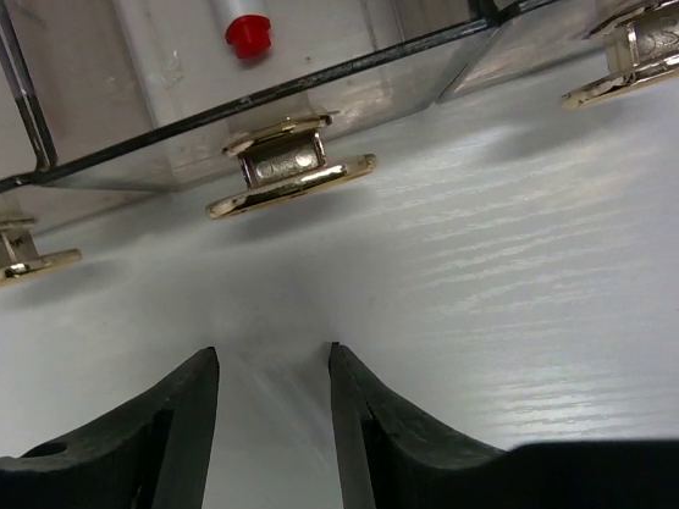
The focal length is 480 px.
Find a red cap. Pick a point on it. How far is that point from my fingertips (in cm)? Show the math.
Where the fingertips would meet: at (273, 358), depth ≈ 14.9 cm
Red cap: at (248, 31), depth ≈ 12.8 cm
Ahead = object depth - fingertip depth = 12.8 - 14.9 = -2.1 cm
Right of the fingertips ≈ -0.6 cm
Down from the fingertips ≈ -9.0 cm
Straight-line distance = sqrt(ahead^2 + right^2 + down^2) = sqrt((-2.1)^2 + (-0.6)^2 + (-9.0)^2) = 9.3 cm
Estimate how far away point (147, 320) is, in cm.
16.0
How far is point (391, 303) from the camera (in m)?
0.149
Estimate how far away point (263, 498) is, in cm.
16.7
